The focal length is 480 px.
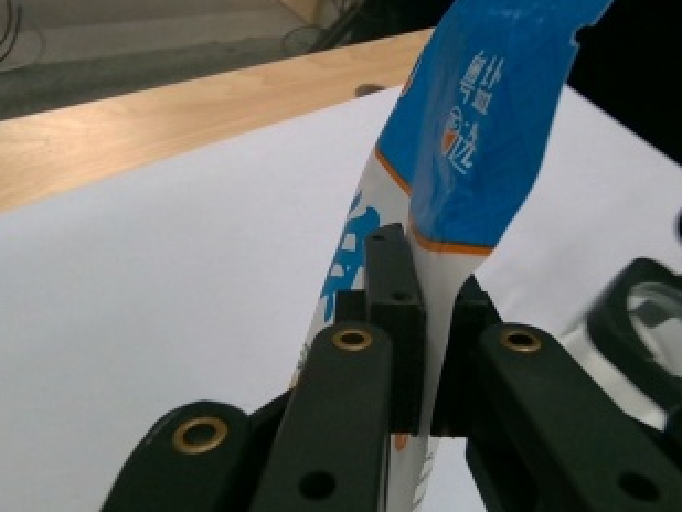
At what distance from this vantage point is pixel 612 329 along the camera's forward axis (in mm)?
205

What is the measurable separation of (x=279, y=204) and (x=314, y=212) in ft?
0.077

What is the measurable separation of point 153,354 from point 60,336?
0.137ft

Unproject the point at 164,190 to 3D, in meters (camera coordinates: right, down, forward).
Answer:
(-0.107, -0.040, 0.296)

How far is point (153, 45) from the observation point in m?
1.591

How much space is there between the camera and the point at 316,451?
2.11 inches

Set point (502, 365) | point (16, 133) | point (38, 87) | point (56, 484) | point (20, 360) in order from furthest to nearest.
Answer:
point (38, 87)
point (16, 133)
point (20, 360)
point (56, 484)
point (502, 365)

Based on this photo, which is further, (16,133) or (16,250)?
(16,133)

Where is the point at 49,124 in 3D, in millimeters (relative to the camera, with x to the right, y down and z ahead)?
(-198, -89, 332)

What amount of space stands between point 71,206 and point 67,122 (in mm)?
99

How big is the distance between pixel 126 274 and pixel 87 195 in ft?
0.201

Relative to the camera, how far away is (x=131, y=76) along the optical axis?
1.467 meters

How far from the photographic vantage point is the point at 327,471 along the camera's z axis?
0.167 feet

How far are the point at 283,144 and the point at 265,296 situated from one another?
5.27 inches

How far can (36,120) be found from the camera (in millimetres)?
331

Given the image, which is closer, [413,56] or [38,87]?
[413,56]

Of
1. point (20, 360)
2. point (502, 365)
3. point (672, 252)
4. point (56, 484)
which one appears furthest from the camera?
point (672, 252)

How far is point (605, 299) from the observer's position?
216 mm

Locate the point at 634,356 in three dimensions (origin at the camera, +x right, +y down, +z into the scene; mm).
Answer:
(126, 43, 200)

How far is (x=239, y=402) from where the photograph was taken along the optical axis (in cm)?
22.5

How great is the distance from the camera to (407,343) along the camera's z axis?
82 mm

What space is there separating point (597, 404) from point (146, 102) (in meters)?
0.385

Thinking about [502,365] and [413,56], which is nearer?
[502,365]
